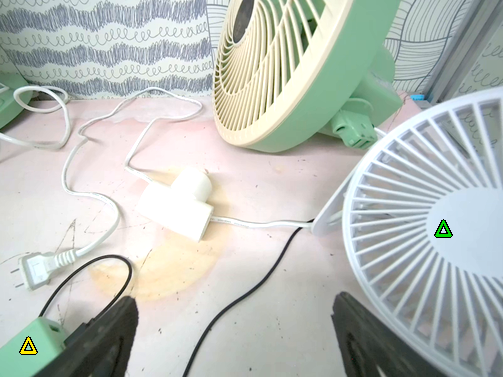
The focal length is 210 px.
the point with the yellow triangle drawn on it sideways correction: left 130 millimeters
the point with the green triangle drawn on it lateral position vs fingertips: right 106 millimeters
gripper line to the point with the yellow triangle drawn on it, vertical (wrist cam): down 57 millimeters
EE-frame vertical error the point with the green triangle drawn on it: up 22 millimeters
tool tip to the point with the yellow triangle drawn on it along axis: 14 millimeters
